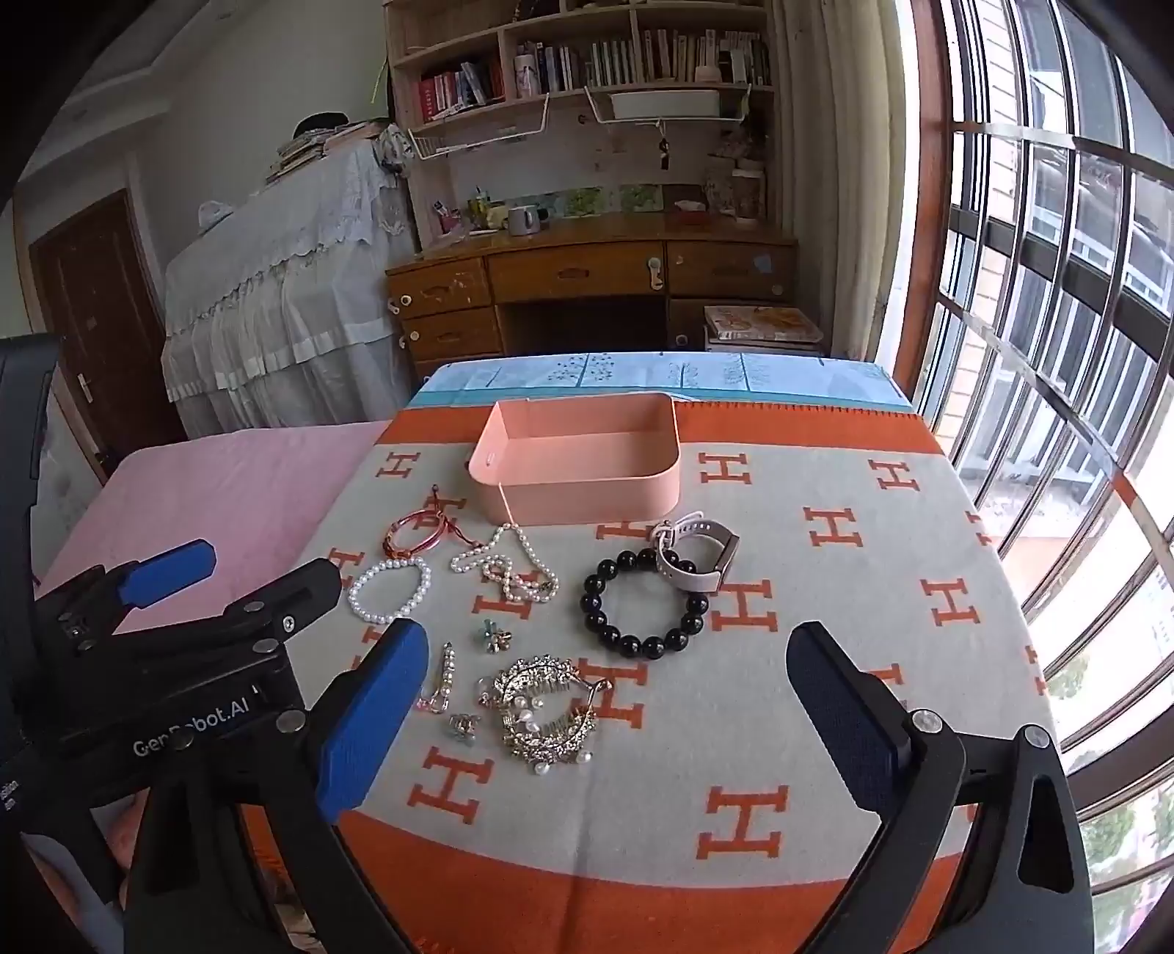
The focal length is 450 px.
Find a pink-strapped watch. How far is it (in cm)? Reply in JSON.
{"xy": [679, 571], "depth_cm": 29.9}
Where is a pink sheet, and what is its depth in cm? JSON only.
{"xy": [250, 492], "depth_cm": 70.1}
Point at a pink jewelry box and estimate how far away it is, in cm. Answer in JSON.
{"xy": [601, 459], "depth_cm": 43.8}
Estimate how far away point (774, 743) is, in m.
0.229
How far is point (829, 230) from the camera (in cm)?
79.9
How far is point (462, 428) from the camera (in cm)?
50.9
